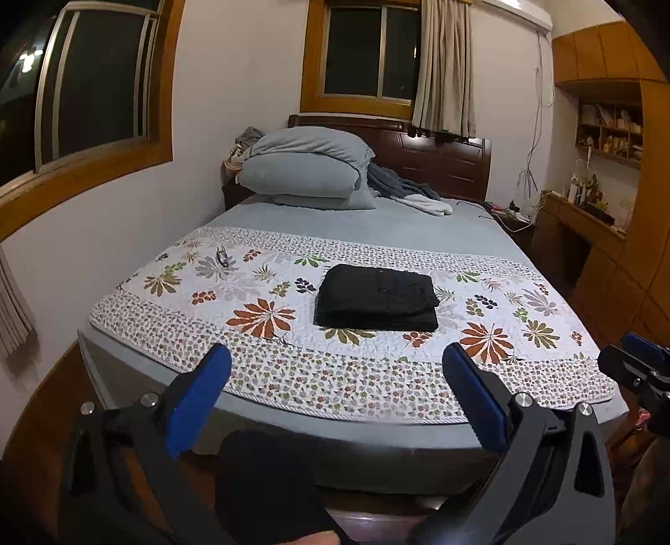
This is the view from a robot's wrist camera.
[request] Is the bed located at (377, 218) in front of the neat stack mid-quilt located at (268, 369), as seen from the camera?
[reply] no
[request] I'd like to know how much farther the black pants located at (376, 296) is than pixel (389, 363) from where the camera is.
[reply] approx. 139 mm
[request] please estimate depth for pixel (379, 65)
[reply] approx. 1812 mm
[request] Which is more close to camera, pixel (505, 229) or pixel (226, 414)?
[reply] pixel (226, 414)
